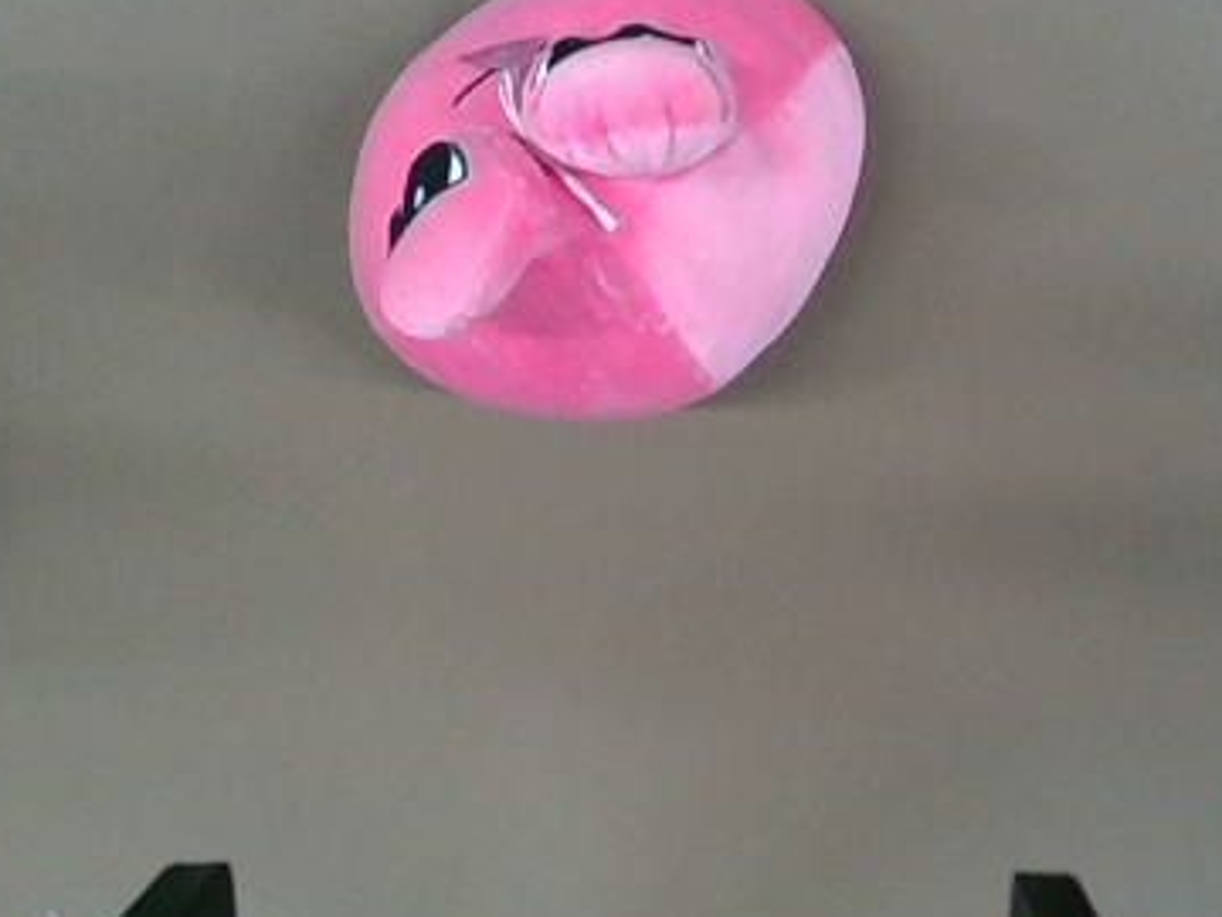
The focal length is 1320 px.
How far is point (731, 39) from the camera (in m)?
0.40
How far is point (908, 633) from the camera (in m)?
0.60
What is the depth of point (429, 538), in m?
0.58
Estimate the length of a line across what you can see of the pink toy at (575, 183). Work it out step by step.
Real size ≈ 16.4 cm
Edge pixels: (354, 183), (853, 183)
Size in the image = 853 - 354 = 499 px
